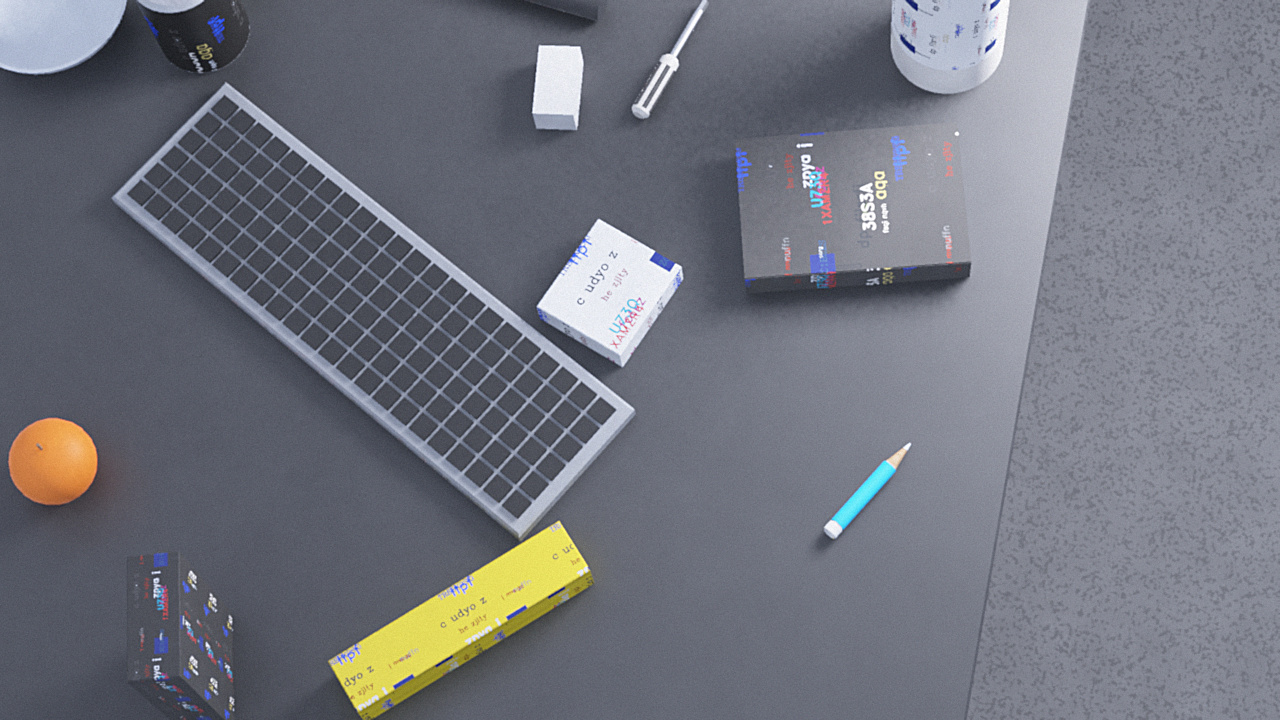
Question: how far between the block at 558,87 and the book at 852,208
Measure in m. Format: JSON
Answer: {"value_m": 0.25}

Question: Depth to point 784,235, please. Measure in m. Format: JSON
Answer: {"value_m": 1.94}

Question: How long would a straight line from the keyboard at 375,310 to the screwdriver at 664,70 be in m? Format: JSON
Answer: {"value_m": 0.30}

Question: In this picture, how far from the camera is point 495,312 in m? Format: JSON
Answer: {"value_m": 1.95}

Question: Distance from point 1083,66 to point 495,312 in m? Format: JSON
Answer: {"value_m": 1.07}

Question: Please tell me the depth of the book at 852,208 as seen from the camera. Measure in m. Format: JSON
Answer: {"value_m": 1.94}

